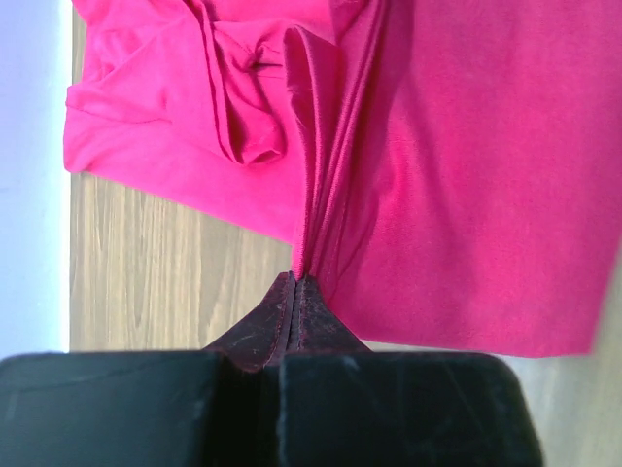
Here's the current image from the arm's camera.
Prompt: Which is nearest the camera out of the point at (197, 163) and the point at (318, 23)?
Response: point at (318, 23)

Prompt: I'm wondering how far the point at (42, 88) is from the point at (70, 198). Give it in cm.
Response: 11.9

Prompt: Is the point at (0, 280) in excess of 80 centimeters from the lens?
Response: No

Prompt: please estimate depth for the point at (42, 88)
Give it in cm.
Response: 39.9

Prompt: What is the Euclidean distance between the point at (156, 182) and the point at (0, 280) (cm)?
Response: 24.0

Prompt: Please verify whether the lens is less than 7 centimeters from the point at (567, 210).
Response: No

